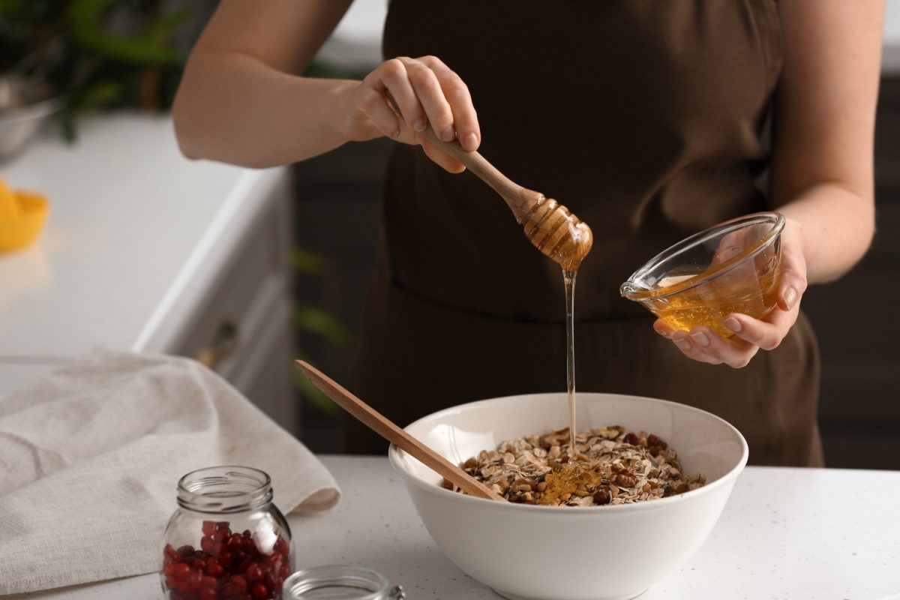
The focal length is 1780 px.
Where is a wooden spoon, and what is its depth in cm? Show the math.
Pixel: (397, 434)
Edge pixels: (294, 362), (505, 501)
Apparent size = √((505 - 294)² + (501 - 362)²) = 253 px
Actual size ≈ 16.9 cm
Distance from the camera = focal length × actual size / apparent size = 1780 × 16.9 / 253 = 118.9 cm
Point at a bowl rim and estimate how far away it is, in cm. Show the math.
Pixel: (593, 508)
Edge pixels: (391, 465), (744, 465)
Apparent size = 744 - 391 = 353 px
Actual size ≈ 22.5 cm
Distance from the camera = focal length × actual size / apparent size = 1780 × 22.5 / 353 = 113.5 cm
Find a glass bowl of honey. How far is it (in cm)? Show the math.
Pixel: (712, 275)
Edge pixels: (628, 298), (779, 247)
Apparent size = √((779 - 628)² + (298 - 247)²) = 159 px
Actual size ≈ 11.0 cm
Distance from the camera = focal length × actual size / apparent size = 1780 × 11.0 / 159 = 123.1 cm
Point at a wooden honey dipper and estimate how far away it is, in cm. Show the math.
Pixel: (526, 206)
Edge pixels: (385, 93), (586, 255)
Apparent size = √((586 - 385)² + (255 - 93)²) = 258 px
Actual size ≈ 17.7 cm
Distance from the camera = focal length × actual size / apparent size = 1780 × 17.7 / 258 = 122.1 cm
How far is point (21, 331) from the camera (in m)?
1.67
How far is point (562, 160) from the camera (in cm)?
147.5
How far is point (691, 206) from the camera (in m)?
1.50
